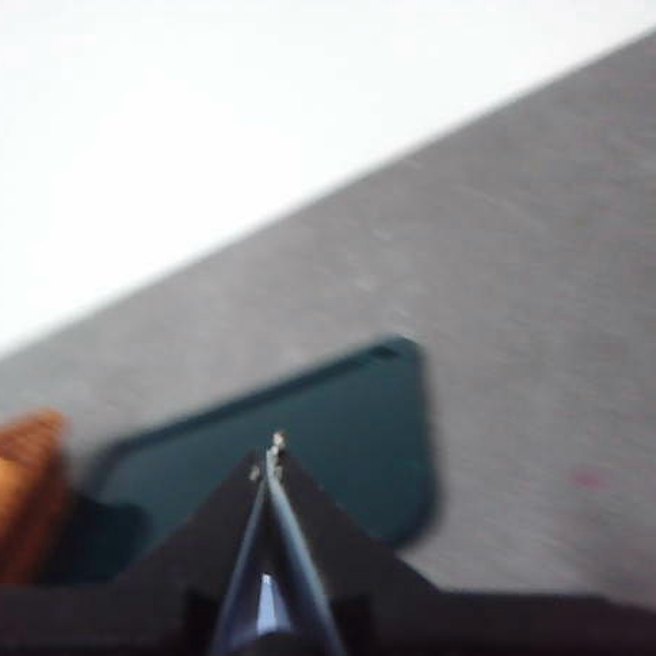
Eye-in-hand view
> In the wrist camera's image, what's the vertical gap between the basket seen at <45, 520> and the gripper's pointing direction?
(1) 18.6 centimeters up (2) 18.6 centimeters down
2
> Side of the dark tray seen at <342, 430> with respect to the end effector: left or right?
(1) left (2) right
2
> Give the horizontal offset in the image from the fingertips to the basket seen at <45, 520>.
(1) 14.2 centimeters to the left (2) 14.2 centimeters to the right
1
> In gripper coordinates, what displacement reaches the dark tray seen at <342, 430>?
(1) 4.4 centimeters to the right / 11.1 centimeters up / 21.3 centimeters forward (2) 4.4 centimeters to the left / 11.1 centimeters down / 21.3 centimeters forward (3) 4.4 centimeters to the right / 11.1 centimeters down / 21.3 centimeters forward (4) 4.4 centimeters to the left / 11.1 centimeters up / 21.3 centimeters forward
3
